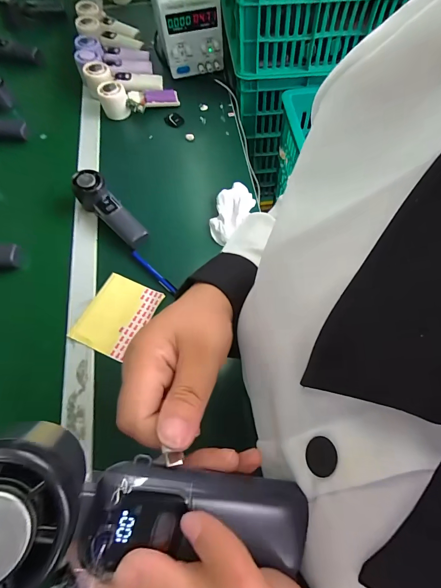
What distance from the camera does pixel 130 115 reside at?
0.70 metres

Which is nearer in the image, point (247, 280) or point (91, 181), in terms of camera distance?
point (247, 280)

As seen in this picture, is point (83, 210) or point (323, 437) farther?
point (83, 210)

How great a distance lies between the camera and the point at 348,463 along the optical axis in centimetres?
15.0

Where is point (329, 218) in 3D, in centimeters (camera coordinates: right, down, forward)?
(6.3, -4.3, 17.3)

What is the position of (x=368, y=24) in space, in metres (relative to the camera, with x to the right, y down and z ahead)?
(0.296, -0.534, 0.588)

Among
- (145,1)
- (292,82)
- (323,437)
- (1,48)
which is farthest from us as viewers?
(145,1)

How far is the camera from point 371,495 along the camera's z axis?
5.35 inches

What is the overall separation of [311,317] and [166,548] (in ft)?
0.41

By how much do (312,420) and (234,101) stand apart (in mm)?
763

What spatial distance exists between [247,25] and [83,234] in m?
0.50

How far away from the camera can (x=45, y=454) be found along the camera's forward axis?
0.421ft

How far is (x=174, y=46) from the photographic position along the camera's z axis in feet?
2.25

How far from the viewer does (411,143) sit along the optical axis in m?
0.15

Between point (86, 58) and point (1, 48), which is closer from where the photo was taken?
point (86, 58)

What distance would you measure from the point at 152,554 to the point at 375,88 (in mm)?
237

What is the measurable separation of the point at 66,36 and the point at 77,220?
2.542 ft

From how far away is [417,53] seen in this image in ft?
0.46

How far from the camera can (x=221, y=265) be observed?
0.26m

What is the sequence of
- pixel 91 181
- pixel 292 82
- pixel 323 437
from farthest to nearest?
pixel 292 82
pixel 91 181
pixel 323 437

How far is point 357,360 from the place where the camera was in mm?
149

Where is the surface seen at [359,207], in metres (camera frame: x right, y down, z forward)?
(0.076, -0.047, 0.163)

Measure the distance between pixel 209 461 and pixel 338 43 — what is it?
0.80 metres
